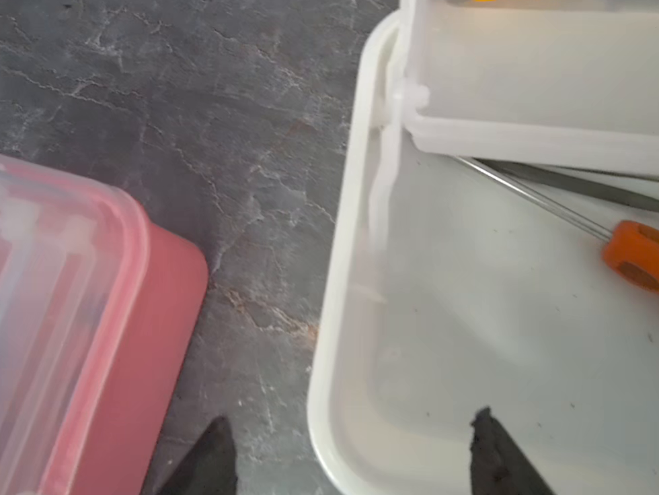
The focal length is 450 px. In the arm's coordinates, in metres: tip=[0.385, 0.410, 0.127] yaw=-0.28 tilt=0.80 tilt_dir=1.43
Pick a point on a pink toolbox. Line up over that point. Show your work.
Pink toolbox: pixel (134, 300)
Spot straight below the gripper: (383, 403)
Gap right in the picture ≈ -0.078 m
Gap up in the picture ≈ 0.034 m
Picture right, in the arm's axes = (cos(yaw), sin(yaw)) = (cos(-0.28), sin(-0.28)) = (0.961, -0.276)
Picture up, in the arm's axes = (-sin(yaw), cos(yaw)) = (0.276, 0.961)
Move = gap right · picture right + gap up · picture up = -0.078 · (0.961, -0.276) + 0.034 · (0.276, 0.961) = (-0.066, 0.054) m
Target = tip + move = (0.385, 0.410) + (-0.066, 0.054) = (0.319, 0.464) m
Length of the move = √((-0.066)² + 0.054²) = 0.085 m
Lined up already (within 0.02 m)? 0.085 ≥ 0.02, so no
